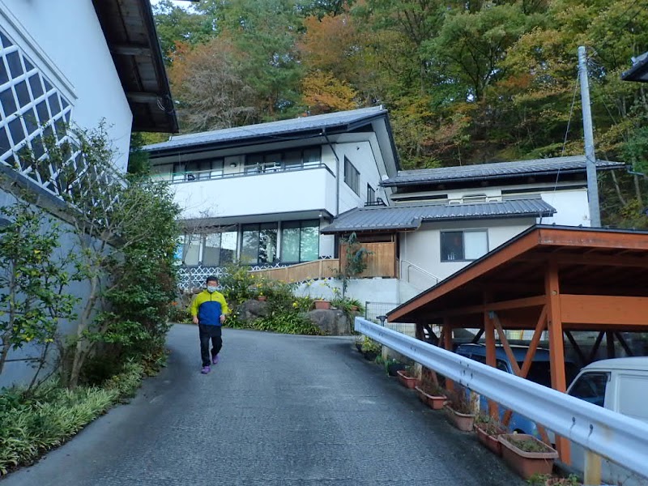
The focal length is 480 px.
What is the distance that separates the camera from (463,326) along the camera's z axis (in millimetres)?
9609

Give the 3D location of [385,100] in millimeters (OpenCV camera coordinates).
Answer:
(4285, -9830, 33375)

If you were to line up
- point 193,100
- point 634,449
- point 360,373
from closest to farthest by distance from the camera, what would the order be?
1. point 634,449
2. point 360,373
3. point 193,100

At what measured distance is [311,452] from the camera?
471 cm

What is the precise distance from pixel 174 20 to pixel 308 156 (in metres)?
26.7

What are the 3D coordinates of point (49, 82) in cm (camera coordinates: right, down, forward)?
(-427, -250, 751)

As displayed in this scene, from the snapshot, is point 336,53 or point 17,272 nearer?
point 17,272

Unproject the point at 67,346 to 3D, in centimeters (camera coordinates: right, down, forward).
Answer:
(-337, 136, 634)

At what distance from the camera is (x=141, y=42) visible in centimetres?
1009

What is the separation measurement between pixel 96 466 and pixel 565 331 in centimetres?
747

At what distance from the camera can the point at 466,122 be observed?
30094 millimetres

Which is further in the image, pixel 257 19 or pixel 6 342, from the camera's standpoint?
pixel 257 19

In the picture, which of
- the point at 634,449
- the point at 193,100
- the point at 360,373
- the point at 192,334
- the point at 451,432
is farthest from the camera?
the point at 193,100

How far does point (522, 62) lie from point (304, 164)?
46.0ft

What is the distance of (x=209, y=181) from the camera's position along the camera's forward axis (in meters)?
21.5

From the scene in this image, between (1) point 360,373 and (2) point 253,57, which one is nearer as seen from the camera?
(1) point 360,373

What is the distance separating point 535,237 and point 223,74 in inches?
1212

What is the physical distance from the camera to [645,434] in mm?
2883

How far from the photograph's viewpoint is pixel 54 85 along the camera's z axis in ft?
25.2

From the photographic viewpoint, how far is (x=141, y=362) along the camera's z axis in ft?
26.4

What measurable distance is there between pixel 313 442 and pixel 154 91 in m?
9.07

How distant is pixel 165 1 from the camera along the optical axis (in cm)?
3941

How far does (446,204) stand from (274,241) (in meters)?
8.30
